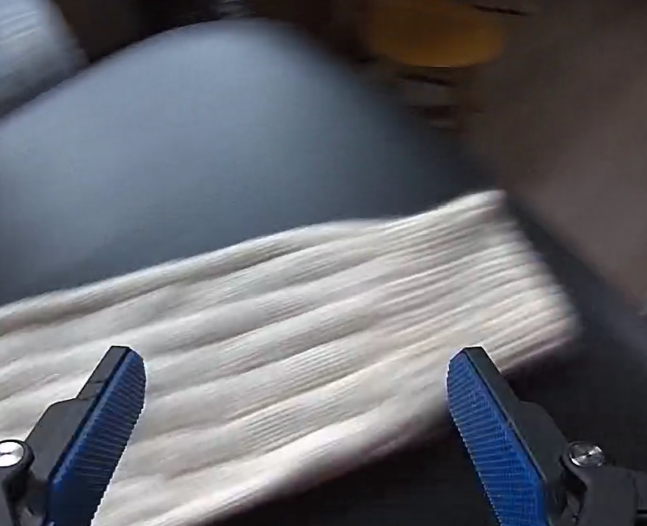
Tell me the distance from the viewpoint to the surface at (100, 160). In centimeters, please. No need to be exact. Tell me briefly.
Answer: The camera is separated from the surface at (100, 160) by 27 cm.
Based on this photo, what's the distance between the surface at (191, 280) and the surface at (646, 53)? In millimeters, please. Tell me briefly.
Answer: The 3D distance between the surface at (191, 280) and the surface at (646, 53) comes to 1863 mm.
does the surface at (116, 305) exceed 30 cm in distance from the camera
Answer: Nope.
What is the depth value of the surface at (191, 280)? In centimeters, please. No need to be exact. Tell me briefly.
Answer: The camera sees the surface at (191, 280) at a depth of 22 cm.
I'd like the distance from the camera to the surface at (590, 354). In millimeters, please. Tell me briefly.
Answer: In camera coordinates, the surface at (590, 354) has a depth of 196 mm.
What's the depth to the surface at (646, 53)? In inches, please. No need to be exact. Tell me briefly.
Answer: In this image, the depth of the surface at (646, 53) is roughly 55 in.
